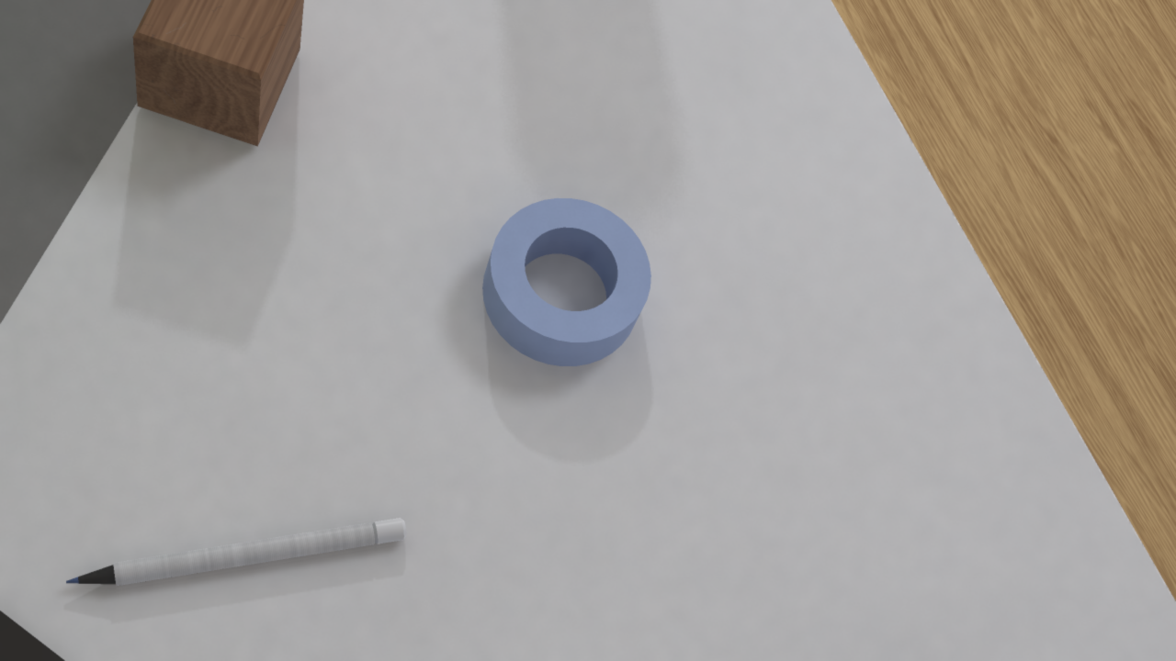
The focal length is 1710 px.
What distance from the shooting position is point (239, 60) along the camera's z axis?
1.824 feet

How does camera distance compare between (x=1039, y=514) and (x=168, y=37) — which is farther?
(x=1039, y=514)

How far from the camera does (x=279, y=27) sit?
0.565 m

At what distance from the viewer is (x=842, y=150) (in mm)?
643

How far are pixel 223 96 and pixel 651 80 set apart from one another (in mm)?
162

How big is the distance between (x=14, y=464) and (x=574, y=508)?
6.94 inches

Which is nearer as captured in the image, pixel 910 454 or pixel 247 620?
pixel 247 620

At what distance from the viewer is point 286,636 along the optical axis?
0.521 meters

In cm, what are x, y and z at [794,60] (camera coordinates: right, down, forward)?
(7.9, -10.4, 65.7)

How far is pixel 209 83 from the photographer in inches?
22.26

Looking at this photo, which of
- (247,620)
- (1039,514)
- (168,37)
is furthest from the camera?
(1039,514)

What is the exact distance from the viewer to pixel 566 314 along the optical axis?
0.567 meters

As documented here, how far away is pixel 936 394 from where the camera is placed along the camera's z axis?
60.4 centimetres

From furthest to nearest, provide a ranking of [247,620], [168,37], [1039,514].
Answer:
[1039,514] → [168,37] → [247,620]

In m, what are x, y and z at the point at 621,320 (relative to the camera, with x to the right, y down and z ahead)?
(0.011, -0.003, 0.570)

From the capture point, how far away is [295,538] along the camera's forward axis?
52.8 cm

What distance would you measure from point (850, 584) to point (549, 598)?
102mm

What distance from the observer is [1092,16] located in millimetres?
1673

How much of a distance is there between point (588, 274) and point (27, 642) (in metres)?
0.221

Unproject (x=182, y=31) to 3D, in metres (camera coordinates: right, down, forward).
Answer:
(-0.132, -0.097, 0.556)

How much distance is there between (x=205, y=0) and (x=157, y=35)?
0.069 feet

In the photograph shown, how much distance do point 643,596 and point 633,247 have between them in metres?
0.119
